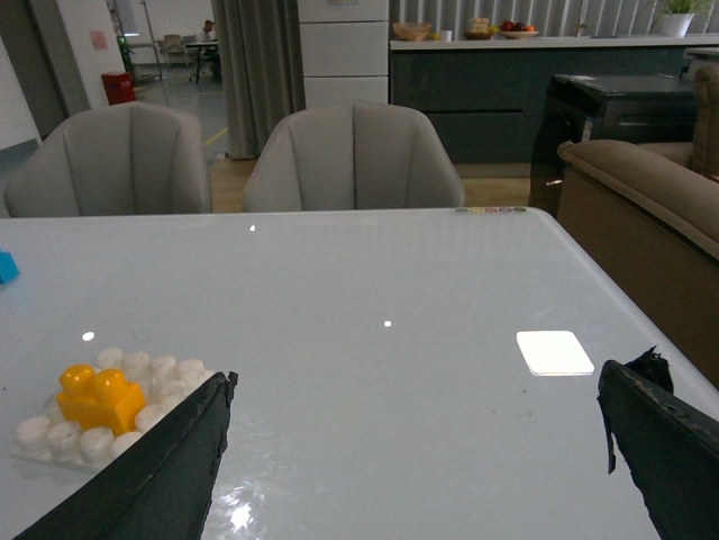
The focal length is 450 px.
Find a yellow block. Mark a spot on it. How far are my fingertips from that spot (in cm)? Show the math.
Where the fingertips would meet: at (395, 376), depth ≈ 10.0 cm
Yellow block: at (93, 399), depth ≈ 38.4 cm
Forward = object depth - fingertip depth = 38.4 - 10.0 = 28.4 cm
Right of the fingertips ≈ -23.8 cm
Down from the fingertips ≈ 8.5 cm
Total distance = sqrt(forward^2 + right^2 + down^2) = sqrt(28.4^2 + (-23.8)^2 + 8.5^2) = 38.0 cm
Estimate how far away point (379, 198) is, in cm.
100.1
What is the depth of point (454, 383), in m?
0.468
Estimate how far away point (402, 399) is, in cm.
44.9
